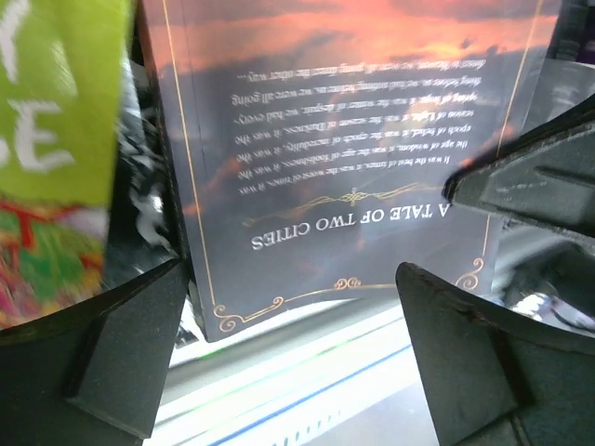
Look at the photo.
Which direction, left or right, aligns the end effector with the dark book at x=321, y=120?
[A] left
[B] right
B
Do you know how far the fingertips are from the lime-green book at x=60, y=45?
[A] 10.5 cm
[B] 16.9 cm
A
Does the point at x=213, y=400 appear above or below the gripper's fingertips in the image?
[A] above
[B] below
B
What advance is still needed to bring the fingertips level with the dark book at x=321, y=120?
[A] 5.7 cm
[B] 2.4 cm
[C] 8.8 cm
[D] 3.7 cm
D
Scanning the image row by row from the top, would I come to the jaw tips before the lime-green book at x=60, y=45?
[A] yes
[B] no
B
